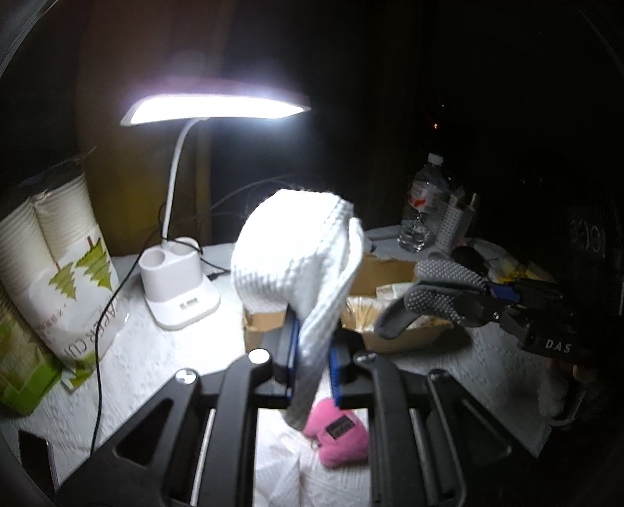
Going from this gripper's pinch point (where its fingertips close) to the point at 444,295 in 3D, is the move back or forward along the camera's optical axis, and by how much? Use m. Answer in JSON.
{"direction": "forward", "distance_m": 0.033}

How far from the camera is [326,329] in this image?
0.306 ft

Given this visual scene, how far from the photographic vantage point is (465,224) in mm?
524

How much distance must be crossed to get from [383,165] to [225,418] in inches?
42.52

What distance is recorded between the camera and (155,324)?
10.29 inches

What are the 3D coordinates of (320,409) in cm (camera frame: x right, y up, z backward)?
(1.0, -15.2, -19.5)

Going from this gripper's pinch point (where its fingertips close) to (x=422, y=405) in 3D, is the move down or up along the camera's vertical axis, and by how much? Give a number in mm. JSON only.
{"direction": "down", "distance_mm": 17}

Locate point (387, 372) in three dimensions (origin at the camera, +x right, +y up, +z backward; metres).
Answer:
(0.026, -0.041, -0.070)

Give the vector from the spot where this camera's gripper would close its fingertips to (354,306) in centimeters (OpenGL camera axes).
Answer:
(6.0, -4.1, -19.0)

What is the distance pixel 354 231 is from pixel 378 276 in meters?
0.27

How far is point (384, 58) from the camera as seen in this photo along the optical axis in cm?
71.5

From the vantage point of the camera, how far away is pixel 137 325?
0.25m

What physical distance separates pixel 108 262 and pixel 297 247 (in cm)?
24.9

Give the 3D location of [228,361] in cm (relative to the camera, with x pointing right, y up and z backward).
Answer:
(-9.6, -12.8, -24.7)

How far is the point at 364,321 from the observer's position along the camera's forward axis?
296 millimetres

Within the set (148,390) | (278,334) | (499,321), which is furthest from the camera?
(148,390)

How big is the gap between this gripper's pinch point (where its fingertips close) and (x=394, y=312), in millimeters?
89

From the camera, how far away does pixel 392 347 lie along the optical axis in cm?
27.4

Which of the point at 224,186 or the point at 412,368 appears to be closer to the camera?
the point at 412,368

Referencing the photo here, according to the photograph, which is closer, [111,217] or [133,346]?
[133,346]

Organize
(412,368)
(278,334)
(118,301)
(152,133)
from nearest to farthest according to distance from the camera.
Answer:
(278,334)
(118,301)
(412,368)
(152,133)

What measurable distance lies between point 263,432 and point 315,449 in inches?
2.12

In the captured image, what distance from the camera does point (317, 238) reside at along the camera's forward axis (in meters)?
0.10

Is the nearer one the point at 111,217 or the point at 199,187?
the point at 111,217

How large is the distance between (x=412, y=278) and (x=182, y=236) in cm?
48.6

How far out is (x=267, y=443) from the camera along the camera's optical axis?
17.5 centimetres

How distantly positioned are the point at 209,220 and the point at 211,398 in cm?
51.7
